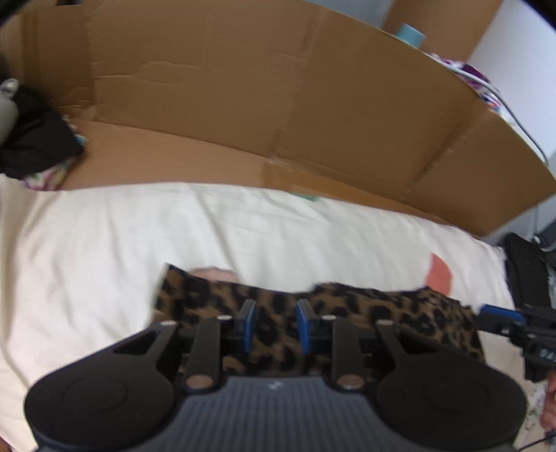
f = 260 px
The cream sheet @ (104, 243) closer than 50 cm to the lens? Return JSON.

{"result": true}

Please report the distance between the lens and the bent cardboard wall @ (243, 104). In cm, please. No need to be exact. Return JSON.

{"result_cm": 25}

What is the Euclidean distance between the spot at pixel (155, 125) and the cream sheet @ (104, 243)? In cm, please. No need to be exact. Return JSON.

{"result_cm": 16}

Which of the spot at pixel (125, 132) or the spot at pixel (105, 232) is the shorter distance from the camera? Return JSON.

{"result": "spot at pixel (105, 232)"}

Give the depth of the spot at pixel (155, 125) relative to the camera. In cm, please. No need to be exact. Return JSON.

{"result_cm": 27}

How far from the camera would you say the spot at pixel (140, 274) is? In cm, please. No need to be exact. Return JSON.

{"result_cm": 20}

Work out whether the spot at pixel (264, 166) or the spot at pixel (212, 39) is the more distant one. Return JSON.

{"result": "spot at pixel (264, 166)"}

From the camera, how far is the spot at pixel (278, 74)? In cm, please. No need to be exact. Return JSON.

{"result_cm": 22}

